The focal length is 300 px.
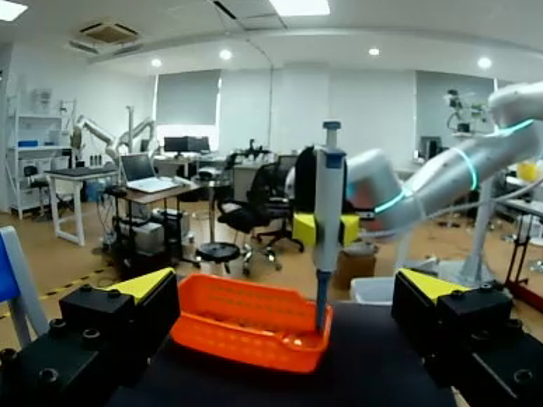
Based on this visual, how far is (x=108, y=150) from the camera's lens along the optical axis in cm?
248.3

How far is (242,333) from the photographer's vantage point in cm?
43.1

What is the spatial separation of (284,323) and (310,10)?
10.434 feet

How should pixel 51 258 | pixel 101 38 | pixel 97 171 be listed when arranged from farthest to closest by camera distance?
pixel 101 38 > pixel 97 171 > pixel 51 258

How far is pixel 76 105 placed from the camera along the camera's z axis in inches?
164.87

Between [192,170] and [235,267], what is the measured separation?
330.9 centimetres

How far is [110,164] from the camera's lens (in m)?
3.283

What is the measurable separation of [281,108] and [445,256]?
12.014 feet

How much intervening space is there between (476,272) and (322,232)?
2.350 m

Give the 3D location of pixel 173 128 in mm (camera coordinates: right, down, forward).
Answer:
(-2025, -1491, 5726)

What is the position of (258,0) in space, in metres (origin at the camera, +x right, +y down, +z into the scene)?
(-0.156, -2.132, 2.623)

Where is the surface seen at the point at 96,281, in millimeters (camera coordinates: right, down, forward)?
(-1406, 670, 2053)

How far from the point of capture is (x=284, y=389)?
403mm

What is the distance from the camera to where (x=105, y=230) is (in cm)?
296.5

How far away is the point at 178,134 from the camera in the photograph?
5.722 metres

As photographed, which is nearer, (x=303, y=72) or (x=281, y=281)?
(x=281, y=281)

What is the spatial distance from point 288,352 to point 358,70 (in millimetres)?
5233

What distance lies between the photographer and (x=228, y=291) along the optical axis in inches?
23.37

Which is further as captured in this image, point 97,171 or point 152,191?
point 97,171

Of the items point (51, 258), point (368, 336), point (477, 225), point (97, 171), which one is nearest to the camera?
point (368, 336)

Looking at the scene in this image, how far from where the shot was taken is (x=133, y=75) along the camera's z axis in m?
5.422

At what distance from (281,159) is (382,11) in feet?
6.802

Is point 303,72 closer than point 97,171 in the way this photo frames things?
No
